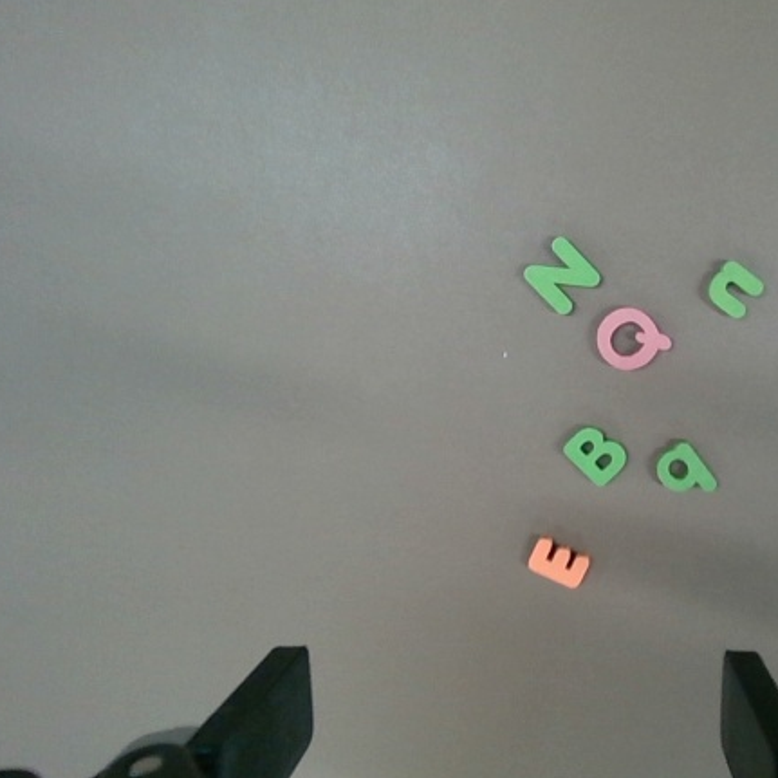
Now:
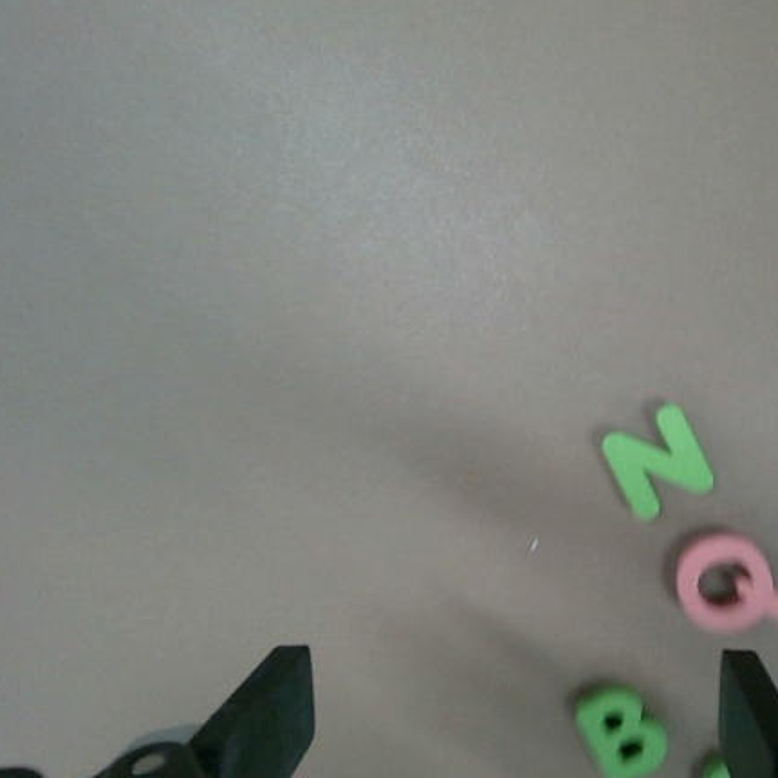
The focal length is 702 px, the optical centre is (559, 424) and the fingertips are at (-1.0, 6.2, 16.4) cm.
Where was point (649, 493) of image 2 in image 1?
[563, 297]
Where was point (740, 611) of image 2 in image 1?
[642, 353]
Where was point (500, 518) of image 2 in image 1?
[478, 345]
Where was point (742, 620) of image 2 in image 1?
[645, 359]
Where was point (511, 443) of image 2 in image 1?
[469, 295]
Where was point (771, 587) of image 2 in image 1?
[657, 332]
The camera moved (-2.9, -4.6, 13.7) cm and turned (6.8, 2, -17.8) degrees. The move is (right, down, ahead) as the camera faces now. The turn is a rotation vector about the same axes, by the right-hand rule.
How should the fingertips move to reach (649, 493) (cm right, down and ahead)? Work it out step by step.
In image 1: (563, 297)
Lens distortion: small
Corrected for the turn = (563, 297) rotated by (-6.8, -2, 17.8) degrees = (564, 384)
Parallax in y = 384 - 493 = -109 px
Pixels from centre = 384 - 424 = -40 px
Depth = (focal length * move down - pixels from centre * move ahead) / parallax = (702 * (-4.6) - (-40) * 13.7) / (-109) = (-3229.2 - (-548)) / (-109) = -2681.2 / (-109) = 24.6 cm
Right of the camera = (x - centre x) * depth / focal length = (649 - 559) * 24.6 / 702 = 3.2 cm
Down from the camera = (y - centre y) * depth / focal length = (493 - 424) * 24.6 / 702 = 2.4 cm
Offset = (right, down, depth) - fingertips = (3.2, 2.4, 24.6) - (-1.0, 6.2, 16.4) = (4.2, -3.8, 8.2) cm
Between the fingers? no
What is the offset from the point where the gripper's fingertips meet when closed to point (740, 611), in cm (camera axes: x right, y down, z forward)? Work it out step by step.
In image 1: (642, 353)
Lens distortion: small
Corrected for the turn = (642, 353) rotated by (-6.8, -2, 17.8) degrees = (622, 460)
Parallax in y = 460 - 611 = -151 px
Pixels from centre = 460 - 424 = 36 px
Depth = (focal length * move down - pixels from centre * move ahead) / parallax = (702 * (-4.6) - 36 * 13.7) / (-151) = (-3229.2 - 493.2) / (-151) = -3722.4 / (-151) = 24.7 cm
Right of the camera = (x - centre x) * depth / focal length = (740 - 559) * 24.7 / 702 = 6.4 cm
Down from the camera = (y - centre y) * depth / focal length = (611 - 424) * 24.7 / 702 = 6.6 cm
Offset = (right, down, depth) - fingertips = (6.4, 6.6, 24.7) - (-1.0, 6.2, 16.4) = (7.4, 0.4, 8.3) cm
Between the fingers? no
